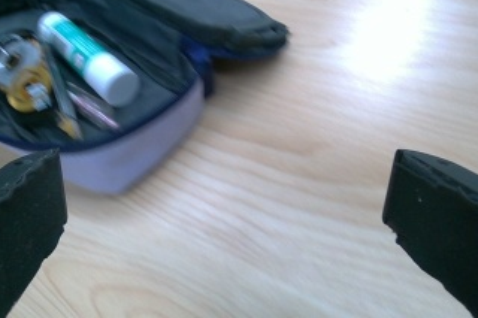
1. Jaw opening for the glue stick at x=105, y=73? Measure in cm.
2 centimeters
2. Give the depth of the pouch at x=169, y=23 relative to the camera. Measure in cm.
21 centimeters
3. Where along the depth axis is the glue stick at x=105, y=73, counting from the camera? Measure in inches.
8 inches
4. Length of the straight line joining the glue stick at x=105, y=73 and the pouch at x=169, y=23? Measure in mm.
52 millimeters
